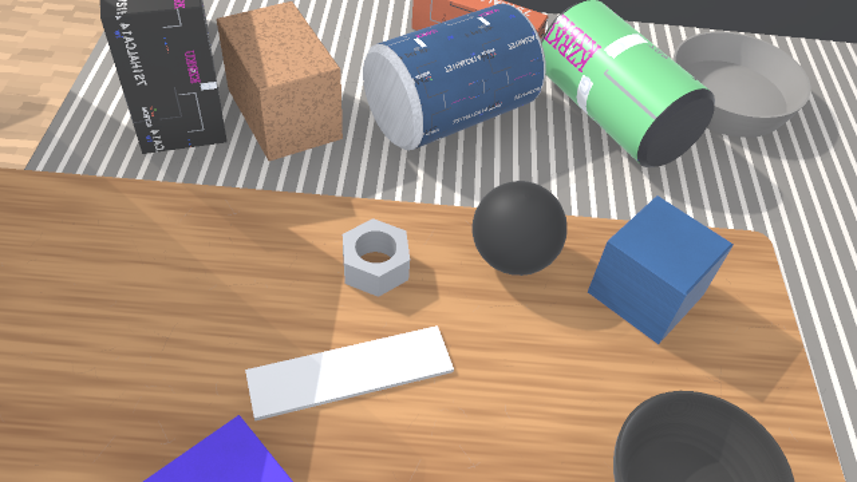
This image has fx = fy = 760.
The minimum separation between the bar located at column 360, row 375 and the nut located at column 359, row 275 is 3.0cm.
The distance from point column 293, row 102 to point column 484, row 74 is 12.6cm.
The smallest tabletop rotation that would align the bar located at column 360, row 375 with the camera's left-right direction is 17°.
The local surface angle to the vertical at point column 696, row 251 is 90°.
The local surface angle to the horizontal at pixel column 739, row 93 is 0°.
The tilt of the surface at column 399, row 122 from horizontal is 90°.
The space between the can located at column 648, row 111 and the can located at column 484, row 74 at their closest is 2.0cm.
